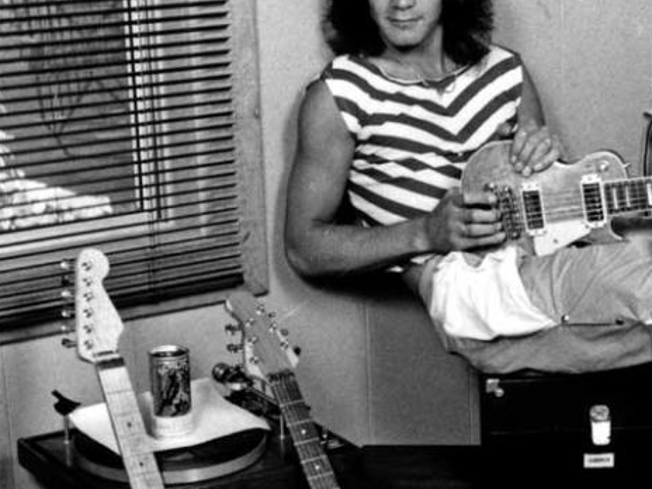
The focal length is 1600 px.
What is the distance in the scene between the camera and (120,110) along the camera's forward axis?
8.98 ft

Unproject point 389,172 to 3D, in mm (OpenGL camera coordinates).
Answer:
(111, 125, -2763)

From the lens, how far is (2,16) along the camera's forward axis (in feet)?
8.50

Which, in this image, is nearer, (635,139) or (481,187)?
(481,187)

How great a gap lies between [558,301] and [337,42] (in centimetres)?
72

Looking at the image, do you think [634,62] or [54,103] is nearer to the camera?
[54,103]

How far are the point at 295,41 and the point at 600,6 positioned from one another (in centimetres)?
65

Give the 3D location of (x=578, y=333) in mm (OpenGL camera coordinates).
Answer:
(379, -134, -2377)

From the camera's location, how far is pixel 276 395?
244 centimetres

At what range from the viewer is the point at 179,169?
273 centimetres

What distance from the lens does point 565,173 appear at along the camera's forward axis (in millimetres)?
2502

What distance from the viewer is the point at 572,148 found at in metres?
3.14

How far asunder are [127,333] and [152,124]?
14.4 inches

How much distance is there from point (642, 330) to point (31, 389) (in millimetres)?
1033

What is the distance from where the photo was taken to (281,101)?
112 inches

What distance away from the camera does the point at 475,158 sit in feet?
8.61

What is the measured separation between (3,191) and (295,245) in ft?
1.64

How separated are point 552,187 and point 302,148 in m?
0.49

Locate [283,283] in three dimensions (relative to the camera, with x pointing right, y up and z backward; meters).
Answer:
(-0.08, -0.07, -2.91)

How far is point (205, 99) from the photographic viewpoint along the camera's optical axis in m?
2.80

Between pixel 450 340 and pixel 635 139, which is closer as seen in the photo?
pixel 450 340
